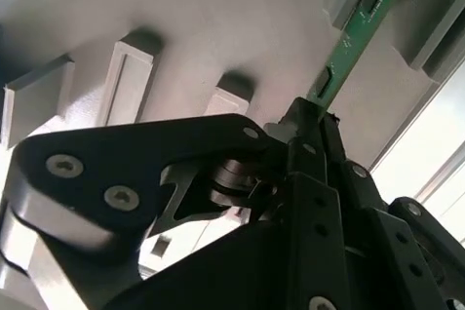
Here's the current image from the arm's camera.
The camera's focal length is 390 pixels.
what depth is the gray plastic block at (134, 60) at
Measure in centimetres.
The depth is 17.4cm.
